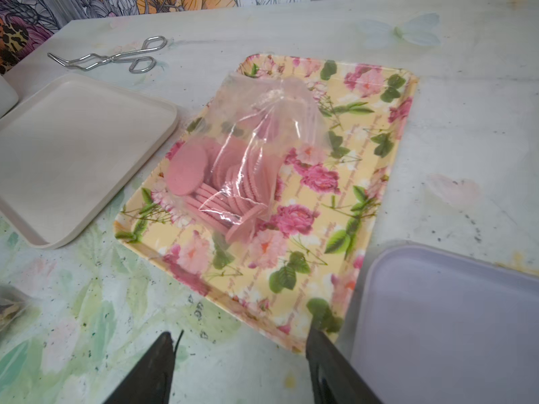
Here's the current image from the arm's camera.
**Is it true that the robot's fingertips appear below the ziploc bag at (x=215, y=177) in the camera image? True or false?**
true

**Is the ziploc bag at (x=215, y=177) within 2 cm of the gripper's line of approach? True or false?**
false

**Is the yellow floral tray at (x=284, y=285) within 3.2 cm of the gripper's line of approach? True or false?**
false

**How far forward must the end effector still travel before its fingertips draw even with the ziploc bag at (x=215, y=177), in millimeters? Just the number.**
115

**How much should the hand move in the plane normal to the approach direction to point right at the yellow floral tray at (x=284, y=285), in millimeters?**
right by 32 and down by 39

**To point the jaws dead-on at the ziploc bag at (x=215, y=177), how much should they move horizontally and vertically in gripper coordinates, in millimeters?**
left by 23 and up by 28

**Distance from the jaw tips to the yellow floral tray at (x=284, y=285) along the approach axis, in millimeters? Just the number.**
72

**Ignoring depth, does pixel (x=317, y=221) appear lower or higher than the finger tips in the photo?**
higher

